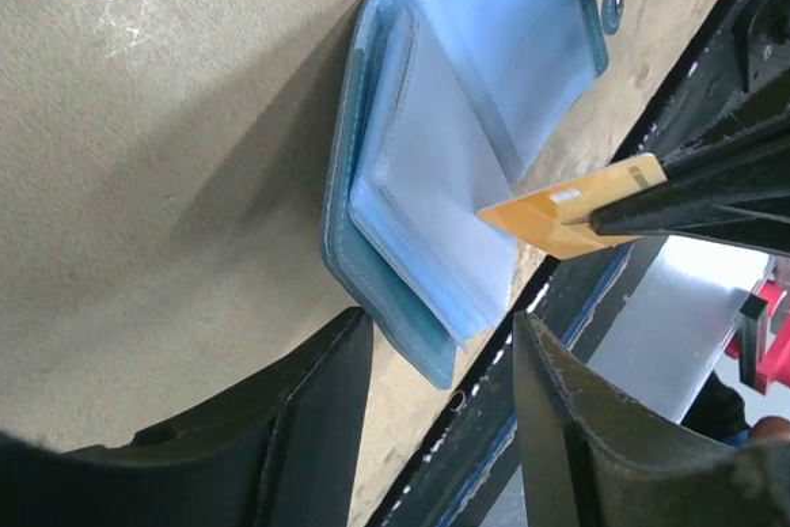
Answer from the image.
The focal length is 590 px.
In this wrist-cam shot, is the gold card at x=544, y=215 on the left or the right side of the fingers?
The gold card at x=544, y=215 is positioned to the gripper's right.
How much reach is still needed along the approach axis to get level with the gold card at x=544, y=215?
For the fingertips to be even with the gold card at x=544, y=215, the arm must advance 1.7 inches.
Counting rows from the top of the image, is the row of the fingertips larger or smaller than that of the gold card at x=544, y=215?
The row number is larger for the fingertips.
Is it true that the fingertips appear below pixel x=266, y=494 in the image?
No.
